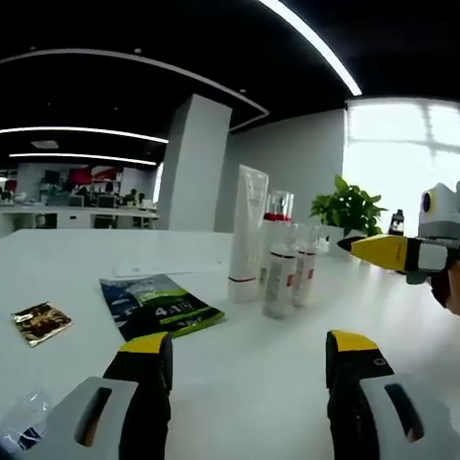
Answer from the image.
Operator: answer left or right: which way must the potted plant @ 348,211 move to be horizontally centred in the image?
Robot: left
Operator: What horizontal direction, left or right, takes the tall white tube @ 252,184 to the potted plant @ 348,211 in this picture?
Robot: right
Operator: The gripper's maximum opening is 10 mm. Is the tall white tube @ 252,184 too wide to go between the fingers? Yes or no?
Robot: yes
Operator: Is the potted plant @ 348,211 a place that the tall white tube @ 252,184 reaches by moving closer to the camera or farther from the camera?
Robot: farther
